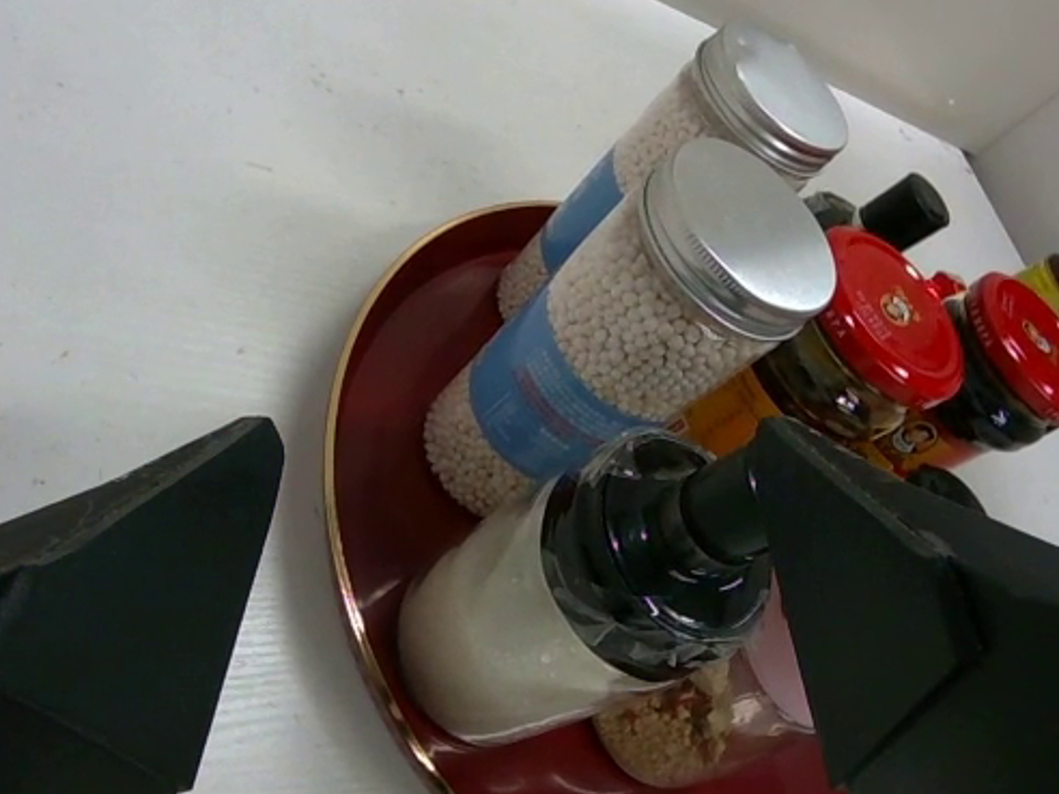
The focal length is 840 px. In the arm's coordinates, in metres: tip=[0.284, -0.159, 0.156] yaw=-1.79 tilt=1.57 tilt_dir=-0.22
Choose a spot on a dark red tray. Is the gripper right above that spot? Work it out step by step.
Dark red tray: at (543, 792)
Spot straight below the gripper: (258, 663)
Error right in the picture ≈ 0.096 m
Error up in the picture ≈ -0.026 m
Picture right, in the arm's axes = (cos(yaw), sin(yaw)) = (cos(-1.79), sin(-1.79)) = (-0.217, -0.976)
Picture up, in the arm's axes = (-sin(yaw), cos(yaw)) = (0.976, -0.217)
Move = error right × picture right + error up × picture up = 0.096 × (-0.217, -0.976) + (-0.026) × (0.976, -0.217) = (-0.046, -0.088) m
Target = tip + move = (0.284, -0.159) + (-0.046, -0.088) = (0.238, -0.247) m
Distance to move = √((-0.046)² + (-0.088)²) = 0.099 m
Lined up (within 0.02 m)? 0.099 ≥ 0.02, so no
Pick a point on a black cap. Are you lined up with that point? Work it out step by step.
Black cap: at (907, 211)
Spot straight below the gripper: (258, 663)
Error right in the picture ≈ 0.167 m
Error up in the picture ≈ 0.155 m
Picture right, in the arm's axes = (cos(yaw), sin(yaw)) = (cos(-1.79), sin(-1.79)) = (-0.217, -0.976)
Picture up, in the arm's axes = (-sin(yaw), cos(yaw)) = (0.976, -0.217)
Move = error right × picture right + error up × picture up = 0.167 × (-0.217, -0.976) + 0.155 × (0.976, -0.217) = (0.115, -0.197) m
Target = tip + move = (0.284, -0.159) + (0.115, -0.197) = (0.399, -0.356) m
Distance to move = √(0.115² + (-0.197)²) = 0.228 m
Lined up (within 0.02 m)? 0.228 ≥ 0.02, so no
